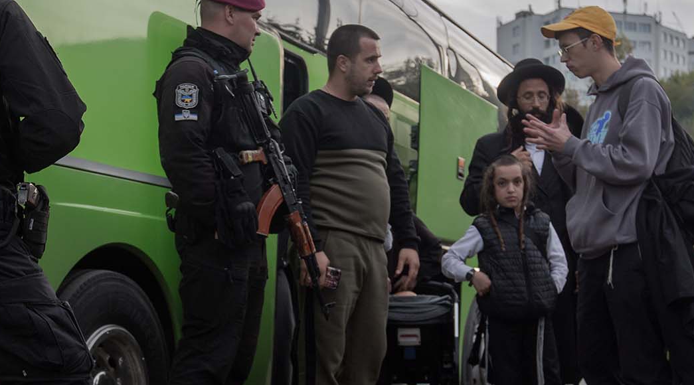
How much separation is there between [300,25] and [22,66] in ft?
13.7

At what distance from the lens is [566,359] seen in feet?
23.1

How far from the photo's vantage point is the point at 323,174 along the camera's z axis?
5868 millimetres

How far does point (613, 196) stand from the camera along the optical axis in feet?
18.0

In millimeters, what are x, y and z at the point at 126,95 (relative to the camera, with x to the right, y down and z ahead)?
(-905, -397, 4971)

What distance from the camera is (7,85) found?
2897mm

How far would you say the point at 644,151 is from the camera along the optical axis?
535cm

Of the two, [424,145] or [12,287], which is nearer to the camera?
[12,287]

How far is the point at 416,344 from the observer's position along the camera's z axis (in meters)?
6.72

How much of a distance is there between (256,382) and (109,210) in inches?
63.0

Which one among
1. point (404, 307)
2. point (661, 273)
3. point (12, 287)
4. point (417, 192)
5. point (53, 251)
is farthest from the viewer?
point (417, 192)

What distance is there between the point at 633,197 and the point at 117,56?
2.33 meters

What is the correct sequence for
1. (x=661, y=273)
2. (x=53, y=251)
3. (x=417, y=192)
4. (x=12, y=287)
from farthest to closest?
(x=417, y=192) → (x=661, y=273) → (x=53, y=251) → (x=12, y=287)

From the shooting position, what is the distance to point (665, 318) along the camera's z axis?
542 cm

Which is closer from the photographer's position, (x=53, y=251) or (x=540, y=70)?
(x=53, y=251)

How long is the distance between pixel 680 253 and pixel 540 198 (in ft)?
6.18

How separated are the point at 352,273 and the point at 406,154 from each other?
286 cm

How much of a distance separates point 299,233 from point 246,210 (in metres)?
0.51

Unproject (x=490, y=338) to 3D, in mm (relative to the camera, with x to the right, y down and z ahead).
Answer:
(775, 791, 6626)

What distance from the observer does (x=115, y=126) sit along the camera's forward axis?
16.0ft

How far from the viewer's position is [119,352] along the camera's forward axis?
4.89 meters

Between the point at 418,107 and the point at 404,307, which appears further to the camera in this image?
the point at 418,107

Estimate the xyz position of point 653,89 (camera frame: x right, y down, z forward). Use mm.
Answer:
(1357, -456, 5521)
